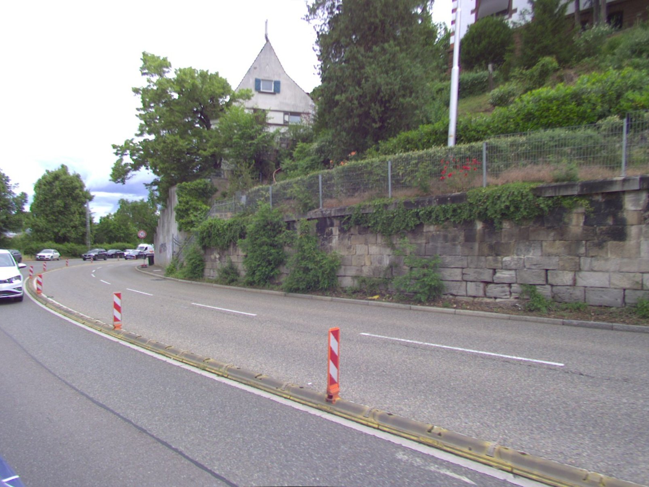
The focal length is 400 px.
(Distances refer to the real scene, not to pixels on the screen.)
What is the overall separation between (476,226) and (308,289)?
5.43 m

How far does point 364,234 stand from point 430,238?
205 cm

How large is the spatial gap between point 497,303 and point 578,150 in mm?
3615

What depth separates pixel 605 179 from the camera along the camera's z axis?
8.02m

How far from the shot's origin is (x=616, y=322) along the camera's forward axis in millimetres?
7756

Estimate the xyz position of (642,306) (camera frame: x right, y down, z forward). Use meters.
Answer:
(5.79, 1.12, 7.81)

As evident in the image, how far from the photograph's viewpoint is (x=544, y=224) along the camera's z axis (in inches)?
345

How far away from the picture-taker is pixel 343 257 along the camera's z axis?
12.1 m

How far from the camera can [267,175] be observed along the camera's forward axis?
88.6ft

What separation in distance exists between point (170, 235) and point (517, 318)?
23879mm

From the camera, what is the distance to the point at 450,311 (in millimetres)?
9529

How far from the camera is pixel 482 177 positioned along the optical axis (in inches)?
394

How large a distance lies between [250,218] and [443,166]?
25.0 ft

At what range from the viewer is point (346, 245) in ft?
39.8

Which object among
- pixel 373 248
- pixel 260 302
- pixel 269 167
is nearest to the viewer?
pixel 373 248

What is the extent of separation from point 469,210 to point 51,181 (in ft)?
227

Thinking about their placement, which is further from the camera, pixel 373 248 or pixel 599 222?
pixel 373 248

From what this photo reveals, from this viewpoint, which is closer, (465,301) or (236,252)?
(465,301)

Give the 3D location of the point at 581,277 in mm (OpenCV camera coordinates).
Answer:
(5095, 668, 8428)

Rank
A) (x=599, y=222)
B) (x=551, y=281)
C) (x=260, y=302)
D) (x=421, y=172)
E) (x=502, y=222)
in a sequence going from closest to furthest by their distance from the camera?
(x=599, y=222)
(x=551, y=281)
(x=502, y=222)
(x=421, y=172)
(x=260, y=302)

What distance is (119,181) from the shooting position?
26.8 m

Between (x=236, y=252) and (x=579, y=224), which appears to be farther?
(x=236, y=252)

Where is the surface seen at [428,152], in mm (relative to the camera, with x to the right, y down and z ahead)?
(2752, -2367, 11019)
